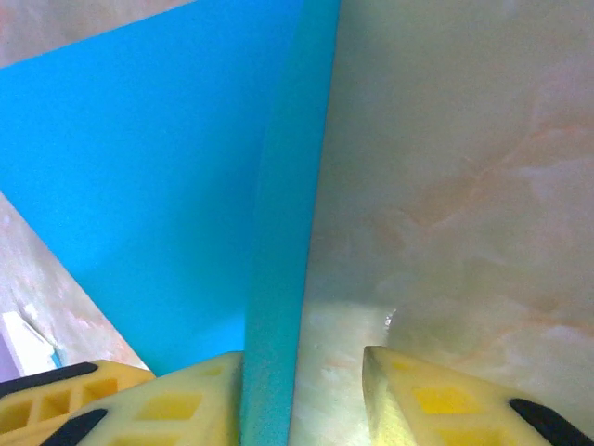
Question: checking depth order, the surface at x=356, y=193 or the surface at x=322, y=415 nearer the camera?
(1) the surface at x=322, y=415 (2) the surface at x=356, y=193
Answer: 2

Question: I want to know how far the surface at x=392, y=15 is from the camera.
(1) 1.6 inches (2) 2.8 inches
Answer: 2

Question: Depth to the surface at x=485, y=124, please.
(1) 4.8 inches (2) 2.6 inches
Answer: 2

